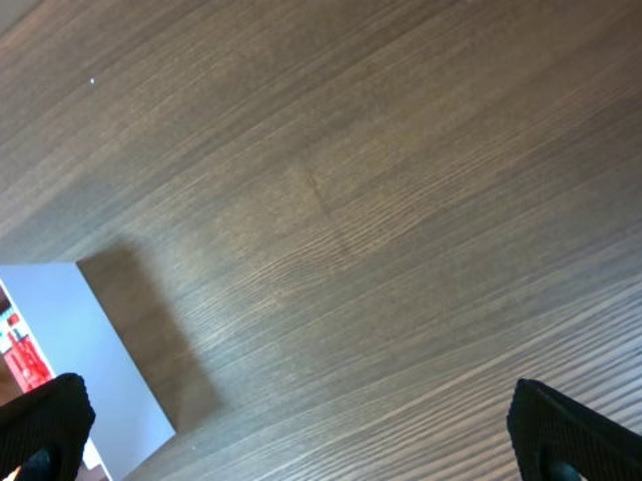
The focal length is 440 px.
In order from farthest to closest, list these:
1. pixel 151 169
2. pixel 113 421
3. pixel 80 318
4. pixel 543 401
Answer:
pixel 151 169
pixel 80 318
pixel 113 421
pixel 543 401

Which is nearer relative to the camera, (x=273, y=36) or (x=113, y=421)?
(x=113, y=421)

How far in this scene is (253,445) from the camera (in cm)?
37.4

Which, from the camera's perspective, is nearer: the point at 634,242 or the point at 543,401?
the point at 543,401

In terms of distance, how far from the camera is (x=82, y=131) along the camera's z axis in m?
0.41

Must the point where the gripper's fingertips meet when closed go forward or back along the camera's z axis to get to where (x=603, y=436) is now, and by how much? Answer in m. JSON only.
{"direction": "back", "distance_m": 0.025}

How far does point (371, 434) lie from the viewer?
1.178ft

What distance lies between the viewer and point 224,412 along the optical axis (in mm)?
379

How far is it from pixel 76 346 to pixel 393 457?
0.900ft

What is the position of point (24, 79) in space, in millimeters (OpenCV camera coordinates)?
(-299, -163, 419)

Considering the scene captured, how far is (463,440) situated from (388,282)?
13.7cm

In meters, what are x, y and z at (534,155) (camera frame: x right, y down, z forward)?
(0.166, -0.066, 0.345)

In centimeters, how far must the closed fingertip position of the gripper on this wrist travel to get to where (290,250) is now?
28.0

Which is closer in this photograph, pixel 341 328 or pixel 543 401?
pixel 543 401

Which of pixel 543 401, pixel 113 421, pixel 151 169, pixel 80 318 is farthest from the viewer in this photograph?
pixel 151 169

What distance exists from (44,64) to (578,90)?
1.585ft

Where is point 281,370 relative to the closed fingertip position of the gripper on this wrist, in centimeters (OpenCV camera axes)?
(-2.9, 7.7, 27.7)

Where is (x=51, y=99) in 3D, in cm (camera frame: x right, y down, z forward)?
(-26.8, -14.0, 41.4)

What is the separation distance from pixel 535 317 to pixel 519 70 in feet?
0.64

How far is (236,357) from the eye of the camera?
1.241 ft

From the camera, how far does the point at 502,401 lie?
0.34m

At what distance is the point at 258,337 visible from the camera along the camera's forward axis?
37.5 centimetres

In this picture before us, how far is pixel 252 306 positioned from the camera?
37.7 centimetres

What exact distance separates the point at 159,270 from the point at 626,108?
0.40 m

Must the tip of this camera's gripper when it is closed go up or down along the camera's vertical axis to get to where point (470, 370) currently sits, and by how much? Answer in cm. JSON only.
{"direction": "down", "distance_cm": 6.8}

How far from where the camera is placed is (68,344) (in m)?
0.34

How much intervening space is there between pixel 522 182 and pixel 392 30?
0.16m
